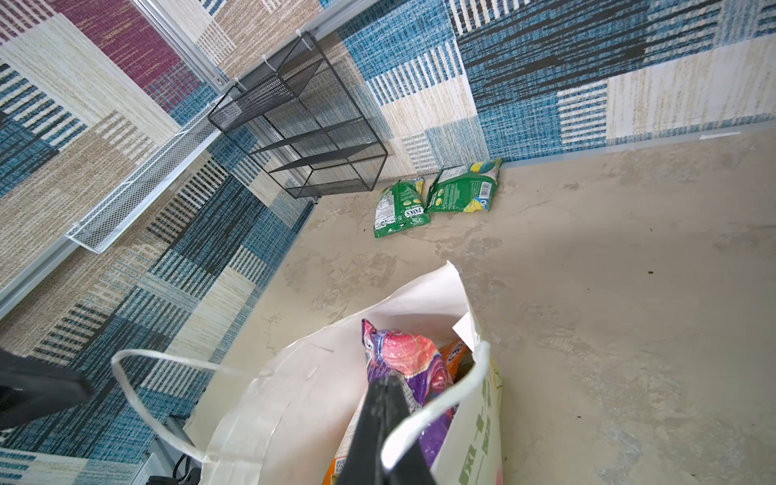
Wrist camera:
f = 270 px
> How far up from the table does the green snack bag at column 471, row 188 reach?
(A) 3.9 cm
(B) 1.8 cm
(A) 3.9 cm
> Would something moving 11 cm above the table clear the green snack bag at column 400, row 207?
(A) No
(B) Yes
(B) Yes
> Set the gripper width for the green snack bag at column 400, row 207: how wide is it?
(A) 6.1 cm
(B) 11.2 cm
(B) 11.2 cm
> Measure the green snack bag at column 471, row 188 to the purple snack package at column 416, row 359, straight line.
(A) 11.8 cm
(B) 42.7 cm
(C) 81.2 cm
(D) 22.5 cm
(B) 42.7 cm
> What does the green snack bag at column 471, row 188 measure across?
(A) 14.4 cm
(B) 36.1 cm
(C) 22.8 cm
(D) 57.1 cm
(A) 14.4 cm
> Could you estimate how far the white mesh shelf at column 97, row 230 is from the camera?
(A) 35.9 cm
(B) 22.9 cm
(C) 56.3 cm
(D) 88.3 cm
(C) 56.3 cm
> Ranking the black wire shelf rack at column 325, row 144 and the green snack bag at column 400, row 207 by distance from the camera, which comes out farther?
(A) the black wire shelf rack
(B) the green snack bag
(A) the black wire shelf rack
